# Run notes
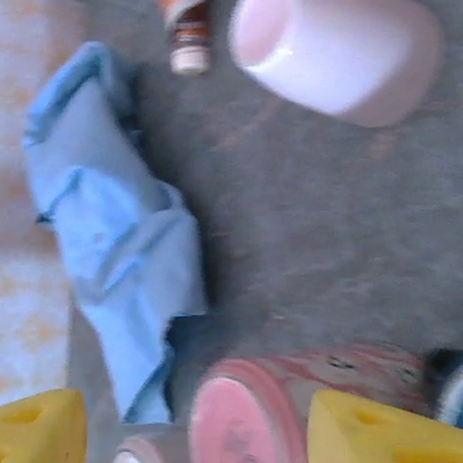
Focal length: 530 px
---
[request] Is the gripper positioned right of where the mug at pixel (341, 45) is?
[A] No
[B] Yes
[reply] [A]
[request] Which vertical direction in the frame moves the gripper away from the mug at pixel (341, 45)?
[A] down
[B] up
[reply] [A]
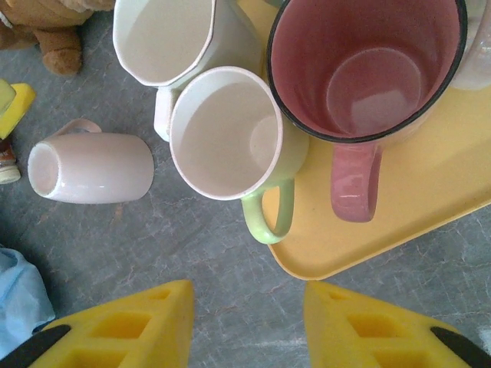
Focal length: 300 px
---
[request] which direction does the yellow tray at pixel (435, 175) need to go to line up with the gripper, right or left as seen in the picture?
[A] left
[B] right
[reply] [A]
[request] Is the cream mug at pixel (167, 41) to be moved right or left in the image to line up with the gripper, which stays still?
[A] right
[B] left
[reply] [A]
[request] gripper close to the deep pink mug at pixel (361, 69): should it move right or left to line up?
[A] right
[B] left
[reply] [A]
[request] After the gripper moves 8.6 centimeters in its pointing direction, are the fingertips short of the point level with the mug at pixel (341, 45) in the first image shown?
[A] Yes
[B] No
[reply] [A]
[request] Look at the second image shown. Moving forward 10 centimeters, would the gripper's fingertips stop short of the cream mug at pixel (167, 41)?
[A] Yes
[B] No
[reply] [A]
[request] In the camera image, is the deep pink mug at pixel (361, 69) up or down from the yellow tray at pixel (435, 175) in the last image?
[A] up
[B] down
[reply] [A]
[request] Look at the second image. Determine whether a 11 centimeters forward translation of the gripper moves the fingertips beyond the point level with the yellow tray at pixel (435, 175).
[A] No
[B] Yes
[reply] [A]
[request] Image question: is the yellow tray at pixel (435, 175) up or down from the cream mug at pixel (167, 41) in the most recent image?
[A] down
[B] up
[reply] [A]
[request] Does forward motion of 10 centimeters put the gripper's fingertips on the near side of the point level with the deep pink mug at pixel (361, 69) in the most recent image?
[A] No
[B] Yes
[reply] [B]
